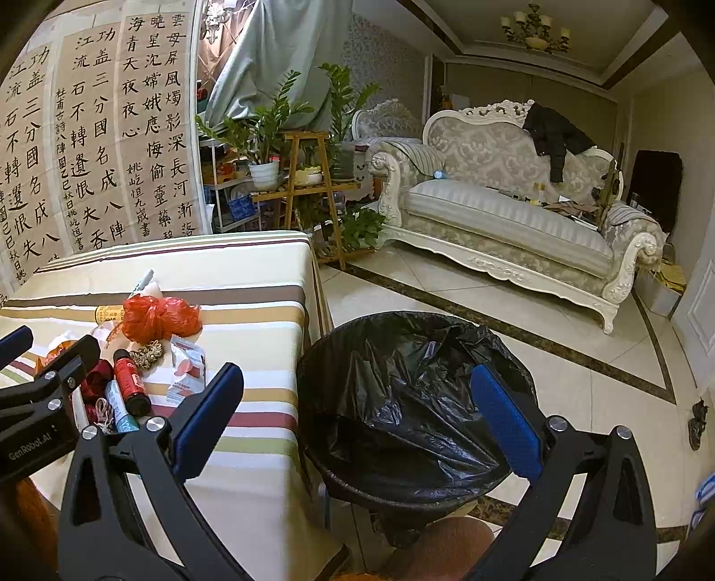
### Nearer to camera: the bin at 402,402, or the spot at 438,280?
the bin at 402,402

### How far from the camera would you say the spot at 449,108 is?
400.0 centimetres

### How much distance separates the camera from the spot at 271,82?
119.4 centimetres

### The spot at 439,416 — depth?
28.5 centimetres

### How much distance lies between the spot at 439,416 and the bin at 402,402, point to point?
6.1 centimetres

### Which is farther out, the spot at 234,470 or the spot at 290,104?
the spot at 290,104

